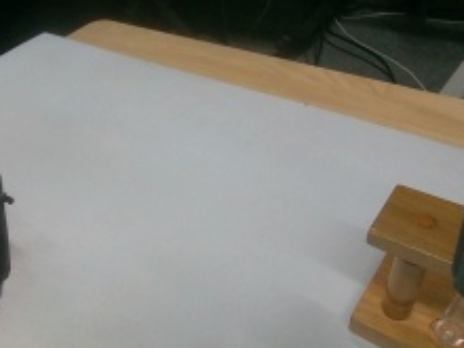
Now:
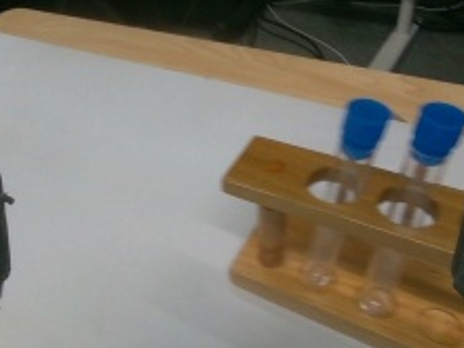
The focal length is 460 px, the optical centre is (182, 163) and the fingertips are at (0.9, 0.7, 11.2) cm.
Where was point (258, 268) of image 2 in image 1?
[383, 320]
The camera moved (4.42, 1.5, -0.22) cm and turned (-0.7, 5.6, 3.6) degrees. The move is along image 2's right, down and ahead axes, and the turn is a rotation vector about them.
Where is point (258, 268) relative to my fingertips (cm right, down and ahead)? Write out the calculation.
Same point in image 1: (383, 320)
Lens distortion: small
Without the rotation = (383, 320) rotated by (0.7, -5.6, -3.6) degrees = (340, 297)
Shift in x = 340 - 258 = 82 px
Pixels from centre = 340 - 182 = 158 px
Depth = (focal length * move right - pixels from centre * move ahead) / shift = (460 * 4.42 - 158 * (-0.22)) / 82 = (2033.2 - (-34.76)) / 82 = 2067.96 / 82 = 25.2 cm
Right of the camera = (x - centre x) * depth / focal length = (258 - 182) * 25.2 / 460 = 4.2 cm
Down from the camera = (y - centre y) * depth / focal length = (268 - 163) * 25.2 / 460 = 5.8 cm
From the fingertips = (right, down, depth) - fingertips = (4.2, 5.8, 25.2) - (0.9, 0.7, 11.2) = (3.3, 5.1, 14.0) cm
Between the fingers? no
